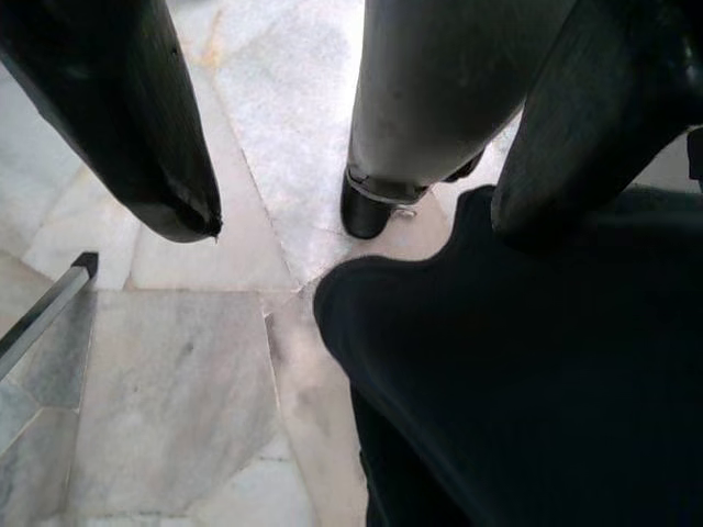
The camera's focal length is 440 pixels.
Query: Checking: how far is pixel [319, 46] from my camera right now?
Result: 62.0 centimeters
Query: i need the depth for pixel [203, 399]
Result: 59.4 centimeters
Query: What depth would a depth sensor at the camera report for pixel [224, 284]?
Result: 60.2 centimeters
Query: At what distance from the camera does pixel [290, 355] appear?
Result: 59.8 centimeters
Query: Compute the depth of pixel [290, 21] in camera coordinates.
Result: 62.3 centimeters
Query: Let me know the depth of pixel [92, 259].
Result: 59.3 centimeters
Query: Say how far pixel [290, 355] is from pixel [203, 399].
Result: 13.3 centimeters
